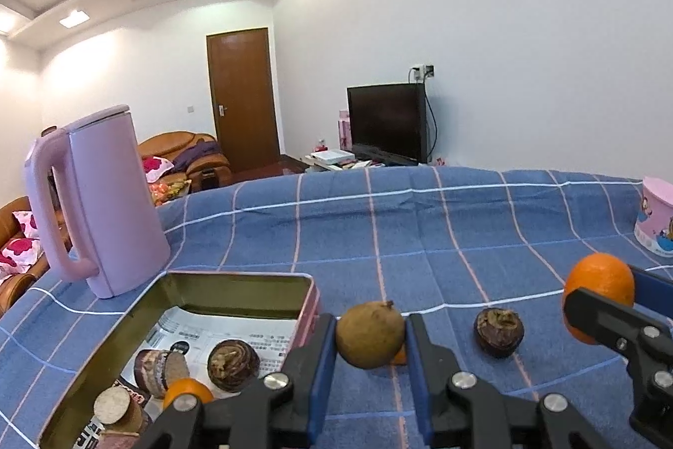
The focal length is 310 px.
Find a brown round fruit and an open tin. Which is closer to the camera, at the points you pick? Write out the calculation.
Brown round fruit: pixel (370, 334), depth ≈ 10.4 cm
Open tin: pixel (239, 286), depth ≈ 22.5 cm
Depths: 10.4 < 22.5
Answer: brown round fruit
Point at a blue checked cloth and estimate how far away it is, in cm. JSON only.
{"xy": [479, 229], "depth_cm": 34.8}
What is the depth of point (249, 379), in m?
0.17
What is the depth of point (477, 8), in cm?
104.8
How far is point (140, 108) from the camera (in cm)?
278.0
